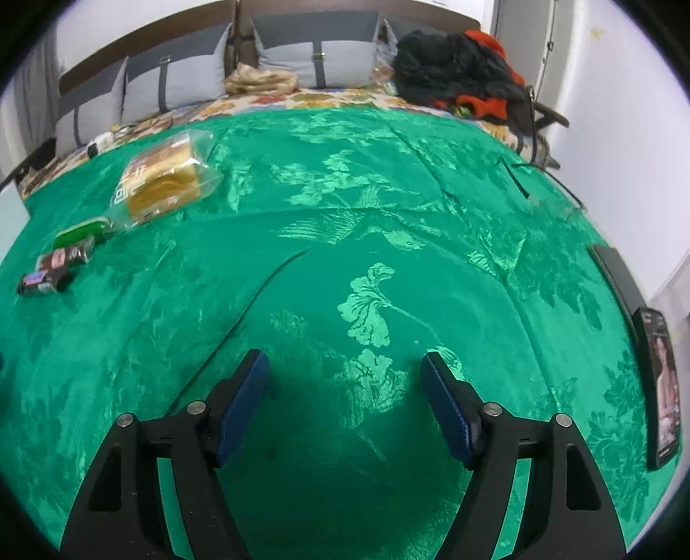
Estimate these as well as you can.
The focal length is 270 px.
Prompt: what's the real distance point (x=243, y=110) to point (x=519, y=278)
Round it. Write numbers in words.
Response: Eighty-six centimetres

Prompt: What's the depth of point (x=358, y=135) in this frame? Round it. Write numbers in words.
Response: Thirty-two centimetres

Prompt: Estimate the distance from the camera to point (x=262, y=487). Round it. Write numbers in words.
Response: Eight centimetres

Prompt: Tell me how far into the scene point (x=243, y=110) sits, measured from the camera. Round it. Write numbers in words.
Response: Sixty-seven centimetres

Prompt: How far is point (x=349, y=185) away from point (x=262, y=487)? Round it. Write numbers in words.
Response: Twenty-three centimetres

Prompt: please estimate depth for point (x=489, y=420)
Round it. Write numbers in words.
Response: Seven centimetres

Prompt: Point (x=519, y=278) or point (x=349, y=185): which one is farther away from the camera?
Response: Point (x=349, y=185)

Prompt: What depth would a depth sensor at the camera report for point (x=235, y=275)? Round it. Write numbers in words.
Response: Fifteen centimetres

